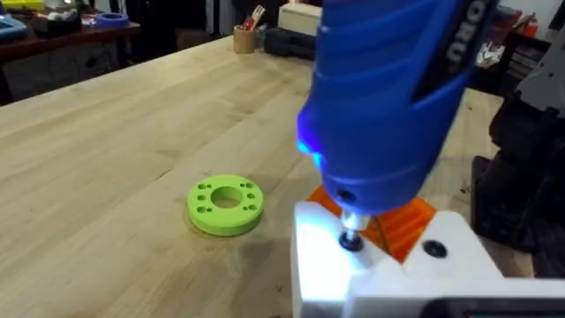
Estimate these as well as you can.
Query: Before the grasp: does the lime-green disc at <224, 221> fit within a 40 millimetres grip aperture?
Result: no
